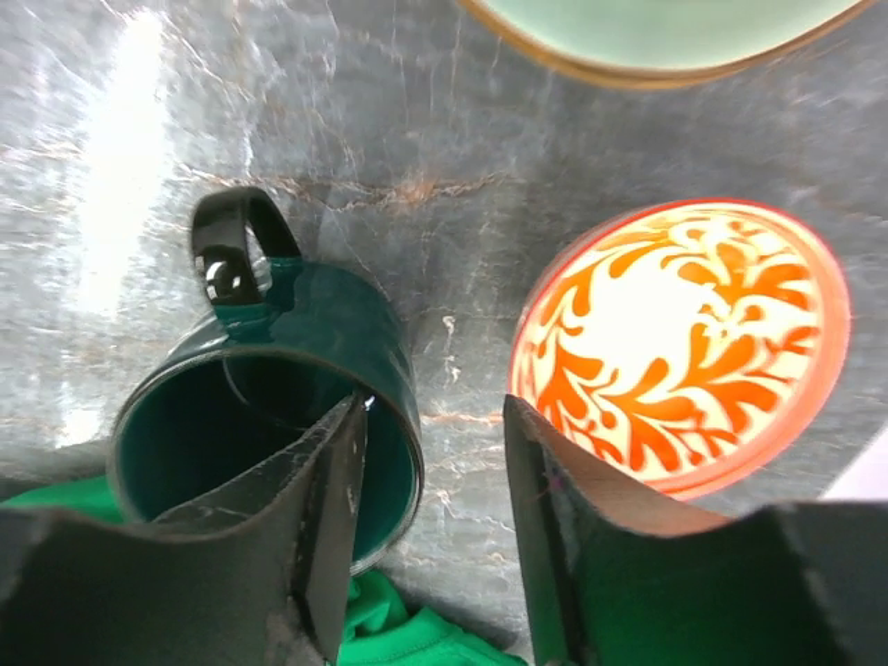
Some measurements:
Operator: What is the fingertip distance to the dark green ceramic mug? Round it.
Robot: About 4 cm.
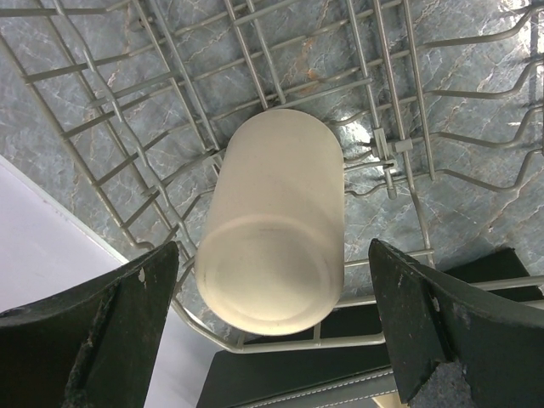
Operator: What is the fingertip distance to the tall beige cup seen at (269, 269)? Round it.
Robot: About 2 cm.
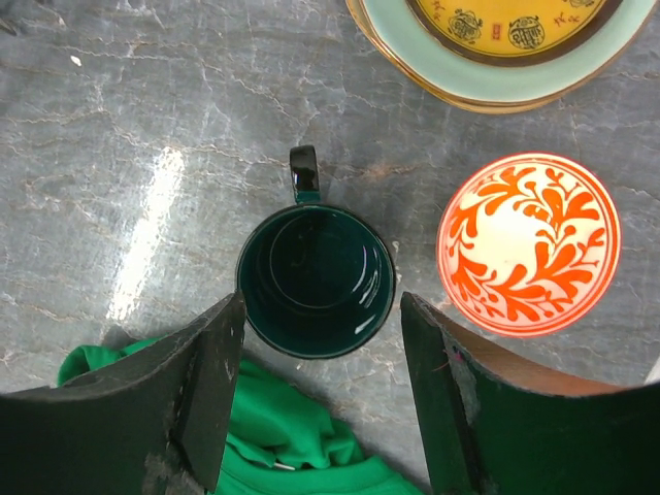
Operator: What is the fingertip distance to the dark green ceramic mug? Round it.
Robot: About 15 cm.
